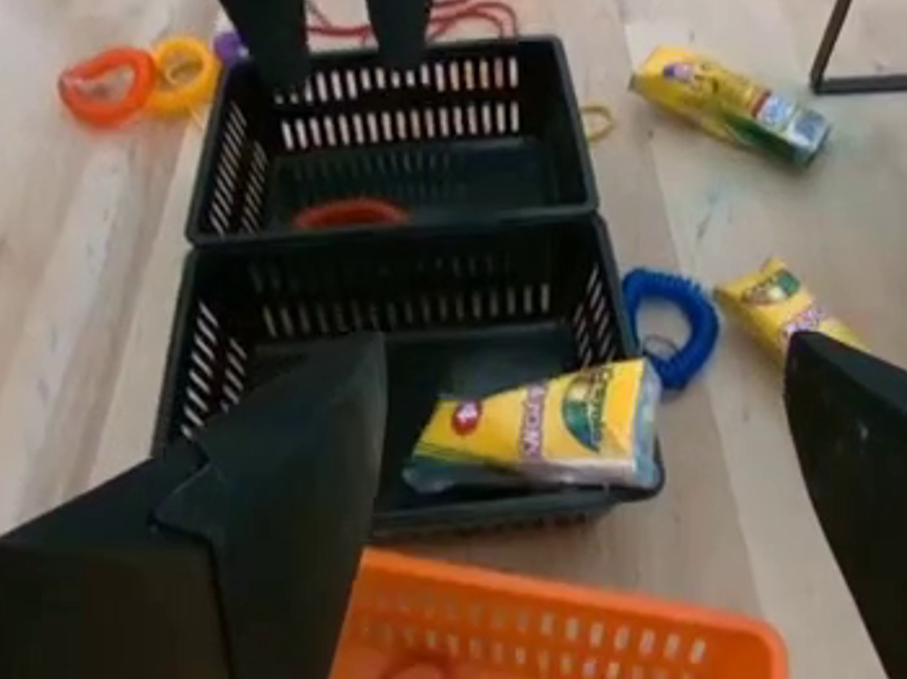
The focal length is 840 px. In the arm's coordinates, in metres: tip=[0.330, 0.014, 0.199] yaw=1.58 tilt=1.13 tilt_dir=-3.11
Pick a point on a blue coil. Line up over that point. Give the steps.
Blue coil: at (667, 327)
Where the gripper would land: below the image
Gap right in the image ≈ 0.049 m
Gap up in the image ≈ 0.148 m
Image right, in the arm's axes = (cos(yaw), sin(yaw)) = (cos(1.58), sin(1.58)) = (-0.009, 1.000)
Image up, in the arm's axes = (-sin(yaw), cos(yaw)) = (-1.000, -0.009)
Move = gap right × image right + gap up × image up = 0.049 × (-0.009, 1.000) + 0.148 × (-1.000, -0.009) = (-0.148, 0.048) m
New position = tip + move = (0.330, 0.014) + (-0.148, 0.048) = (0.182, 0.062) m
Distance to move = √((-0.148)² + 0.048²) = 0.156 m
Already lined up (within 0.02 m)? 0.156 ≥ 0.02, so no
